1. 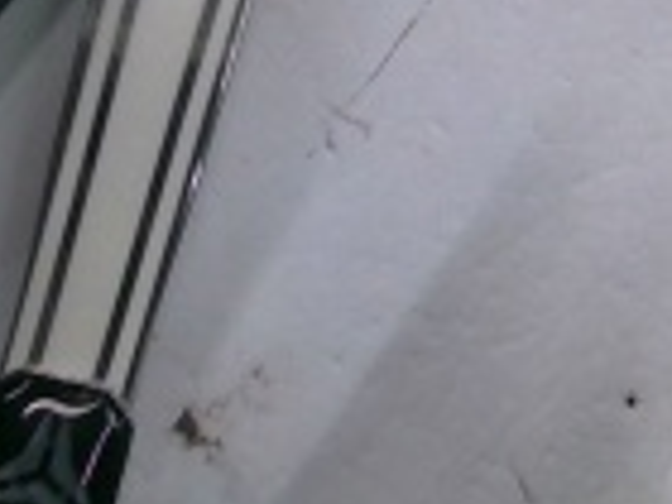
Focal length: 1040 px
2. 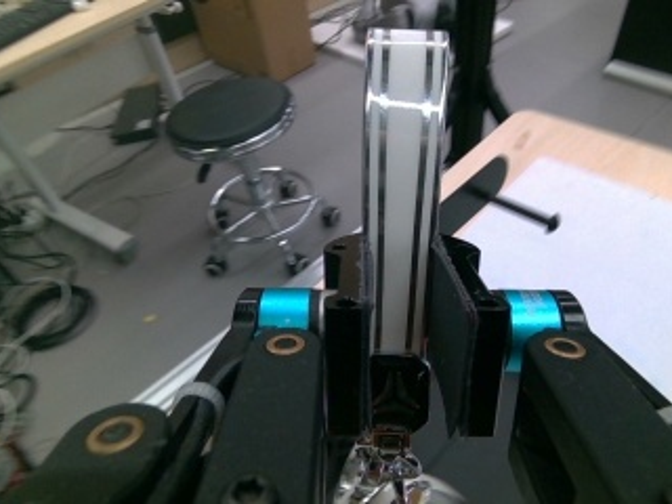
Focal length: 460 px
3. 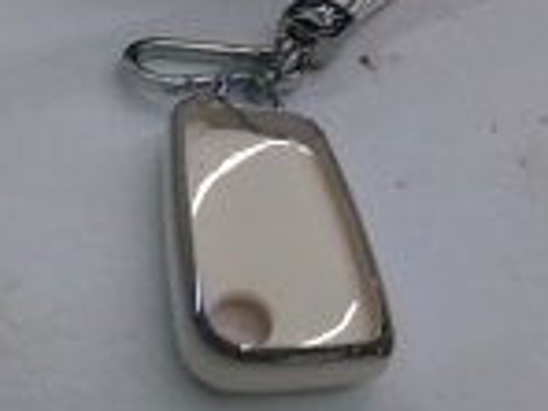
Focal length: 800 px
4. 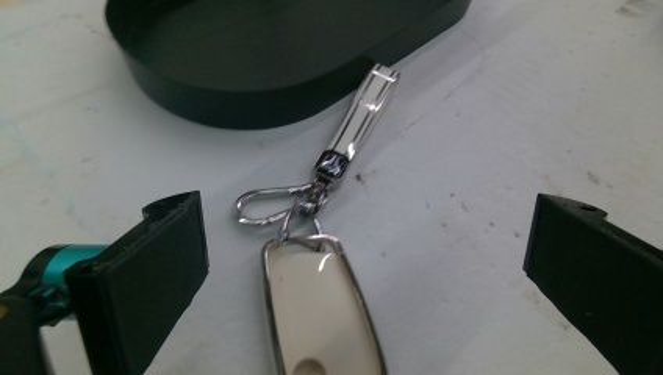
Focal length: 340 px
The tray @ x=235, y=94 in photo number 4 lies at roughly 167 millimetres from the camera.
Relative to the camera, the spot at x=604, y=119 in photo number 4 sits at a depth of 240 millimetres.
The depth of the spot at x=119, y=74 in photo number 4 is 204 millimetres.
